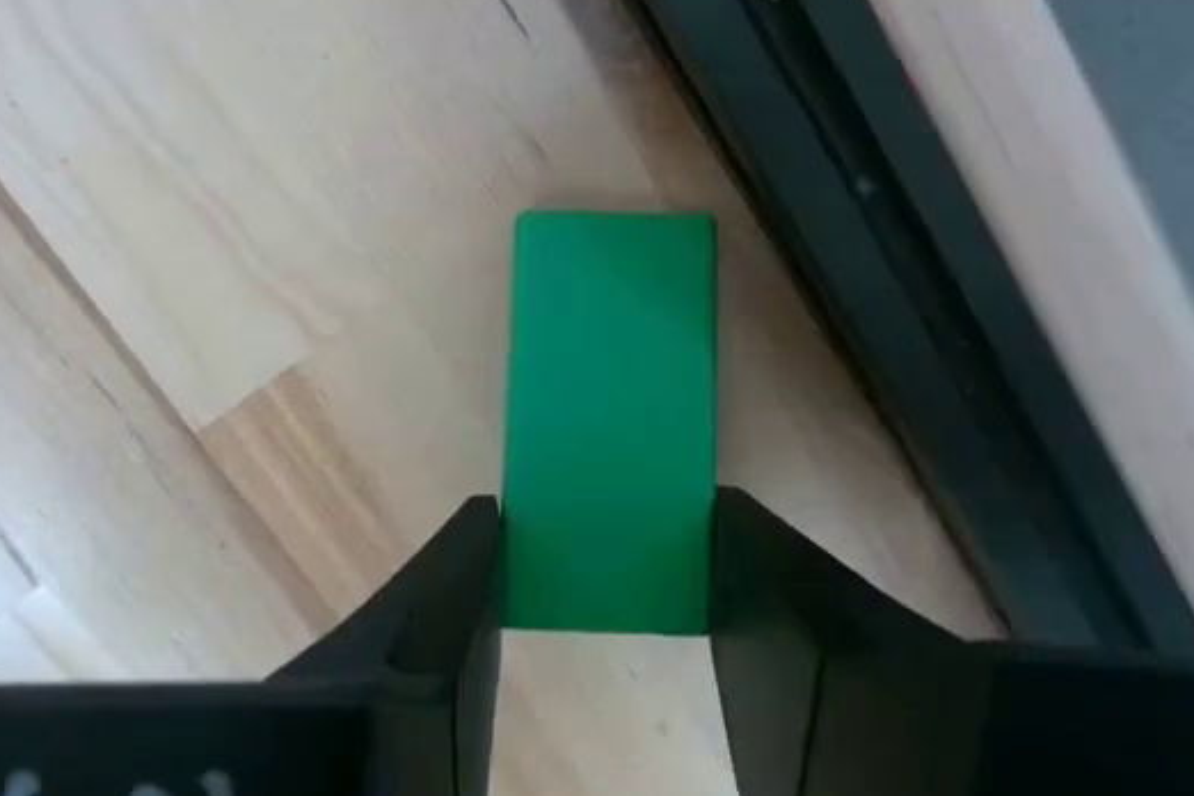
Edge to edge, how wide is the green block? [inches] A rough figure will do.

1 inch.

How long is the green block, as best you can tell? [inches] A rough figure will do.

2 inches.

